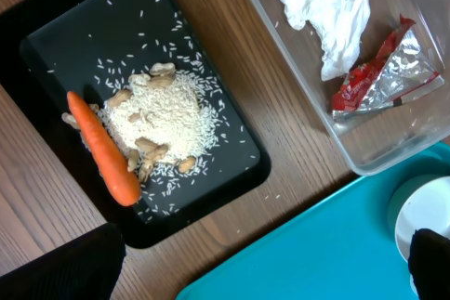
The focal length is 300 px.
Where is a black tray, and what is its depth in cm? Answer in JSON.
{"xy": [75, 25], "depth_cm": 31.5}
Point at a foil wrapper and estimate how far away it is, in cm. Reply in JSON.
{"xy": [398, 77], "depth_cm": 31.4}
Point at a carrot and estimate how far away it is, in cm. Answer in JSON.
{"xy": [121, 179], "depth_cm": 32.4}
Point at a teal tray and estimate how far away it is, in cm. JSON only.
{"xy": [327, 257], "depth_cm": 39.0}
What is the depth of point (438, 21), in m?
0.331
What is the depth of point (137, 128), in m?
0.331
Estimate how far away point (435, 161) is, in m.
0.371
